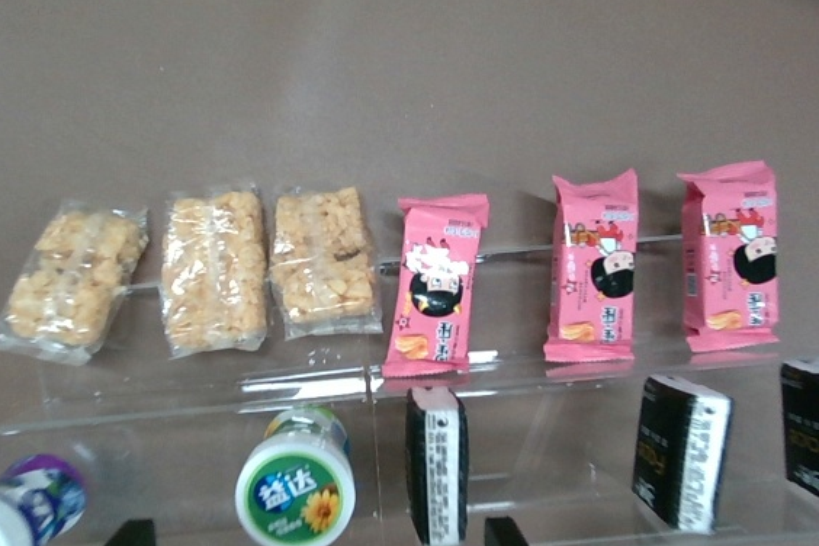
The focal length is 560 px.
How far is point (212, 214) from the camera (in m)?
0.383
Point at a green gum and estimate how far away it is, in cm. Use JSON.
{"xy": [295, 491], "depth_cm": 25.6}
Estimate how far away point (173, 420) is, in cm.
41.8
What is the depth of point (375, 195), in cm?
41.3
